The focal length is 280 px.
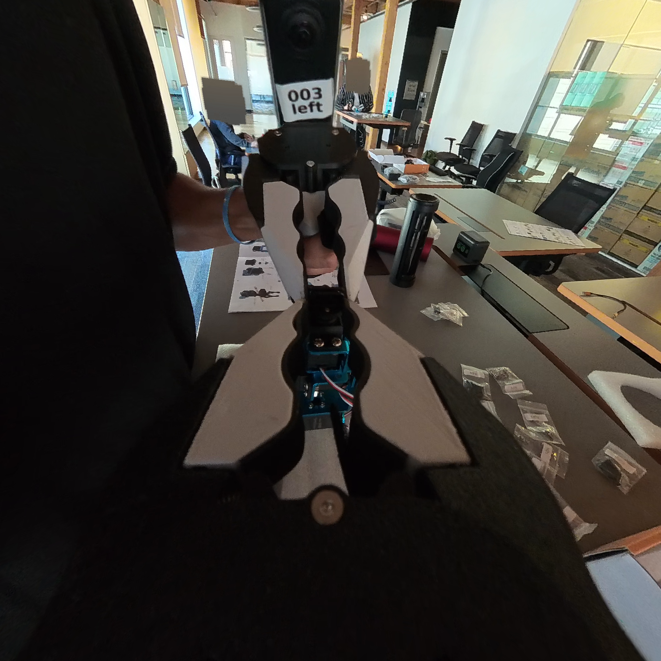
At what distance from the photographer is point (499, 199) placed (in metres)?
2.359

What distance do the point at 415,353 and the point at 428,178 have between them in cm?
336.9

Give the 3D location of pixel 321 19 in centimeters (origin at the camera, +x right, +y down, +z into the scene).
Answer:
(-0.5, -16.8, 15.0)

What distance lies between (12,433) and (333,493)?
0.229 metres

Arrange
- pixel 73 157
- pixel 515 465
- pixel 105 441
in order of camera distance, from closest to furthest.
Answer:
1. pixel 515 465
2. pixel 73 157
3. pixel 105 441

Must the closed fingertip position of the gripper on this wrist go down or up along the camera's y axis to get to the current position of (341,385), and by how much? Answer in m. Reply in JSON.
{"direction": "down", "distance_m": 0.049}

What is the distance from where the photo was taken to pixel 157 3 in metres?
3.659

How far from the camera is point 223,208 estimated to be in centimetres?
30.6

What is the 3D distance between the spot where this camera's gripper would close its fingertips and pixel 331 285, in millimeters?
453

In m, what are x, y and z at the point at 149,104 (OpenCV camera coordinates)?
(-0.159, -0.198, 0.244)

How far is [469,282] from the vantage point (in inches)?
25.93

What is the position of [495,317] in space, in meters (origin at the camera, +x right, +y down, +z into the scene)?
(0.329, -0.026, 0.552)

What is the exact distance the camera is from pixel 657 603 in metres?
0.190

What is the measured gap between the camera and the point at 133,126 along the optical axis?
0.731ft

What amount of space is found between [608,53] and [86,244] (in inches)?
222.65

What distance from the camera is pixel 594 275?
306.8 centimetres

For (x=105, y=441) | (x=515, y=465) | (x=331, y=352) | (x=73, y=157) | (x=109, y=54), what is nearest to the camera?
(x=515, y=465)

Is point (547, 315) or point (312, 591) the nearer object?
point (312, 591)

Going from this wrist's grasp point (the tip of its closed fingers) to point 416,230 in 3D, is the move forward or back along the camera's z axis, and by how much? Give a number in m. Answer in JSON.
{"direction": "forward", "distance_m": 0.381}

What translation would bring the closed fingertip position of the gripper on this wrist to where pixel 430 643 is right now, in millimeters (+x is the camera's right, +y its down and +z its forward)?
(14, 57, -115)

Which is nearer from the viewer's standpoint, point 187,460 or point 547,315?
point 187,460

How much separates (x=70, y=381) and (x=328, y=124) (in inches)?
10.62

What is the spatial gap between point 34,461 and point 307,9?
1.041 feet

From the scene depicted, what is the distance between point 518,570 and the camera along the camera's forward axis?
0.044 m

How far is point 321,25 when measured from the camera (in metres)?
0.153

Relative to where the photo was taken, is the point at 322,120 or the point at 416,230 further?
the point at 416,230

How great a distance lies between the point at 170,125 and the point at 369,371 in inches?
200.73
